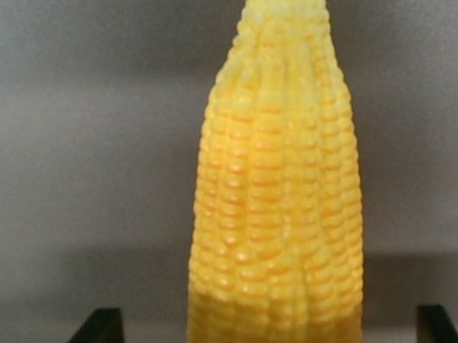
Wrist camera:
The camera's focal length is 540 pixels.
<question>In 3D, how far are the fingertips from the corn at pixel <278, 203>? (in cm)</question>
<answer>5.3 centimetres</answer>
